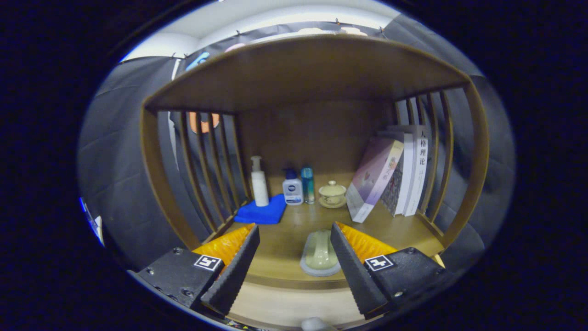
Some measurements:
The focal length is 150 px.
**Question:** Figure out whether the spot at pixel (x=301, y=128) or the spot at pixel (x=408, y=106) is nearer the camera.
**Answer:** the spot at pixel (x=408, y=106)

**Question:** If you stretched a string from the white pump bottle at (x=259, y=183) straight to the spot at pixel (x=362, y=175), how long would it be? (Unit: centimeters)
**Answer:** 31.4 cm

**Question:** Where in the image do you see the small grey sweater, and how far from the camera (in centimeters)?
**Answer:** small grey sweater not visible

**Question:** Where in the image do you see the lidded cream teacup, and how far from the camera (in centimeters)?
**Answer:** (x=331, y=193), 41.6 cm

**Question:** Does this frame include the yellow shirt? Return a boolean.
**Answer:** false

